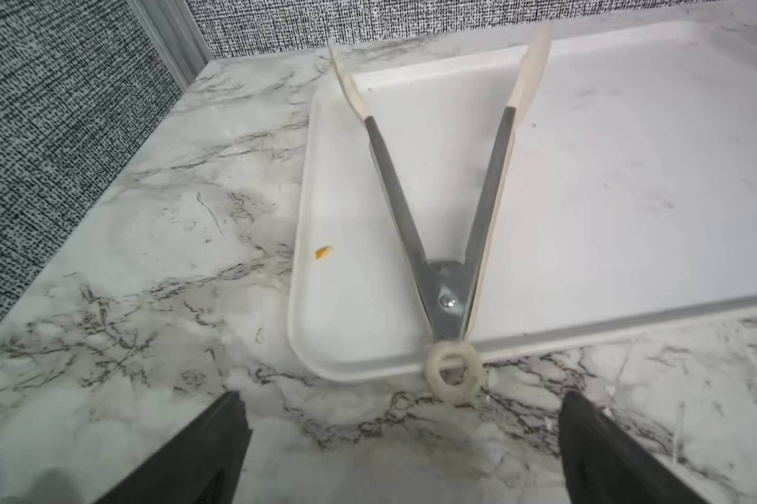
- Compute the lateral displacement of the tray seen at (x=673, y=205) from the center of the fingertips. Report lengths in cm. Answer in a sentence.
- The lateral move that lines the hand up with the tray is 16.4 cm to the right.
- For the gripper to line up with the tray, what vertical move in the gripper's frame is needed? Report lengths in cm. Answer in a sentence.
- The TCP, moving up or down in the tool frame to center on the tray, needs to go 1.2 cm up.
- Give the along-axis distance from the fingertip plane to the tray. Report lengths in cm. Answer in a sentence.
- To be level with the tray, the gripper must still advance 11.1 cm.
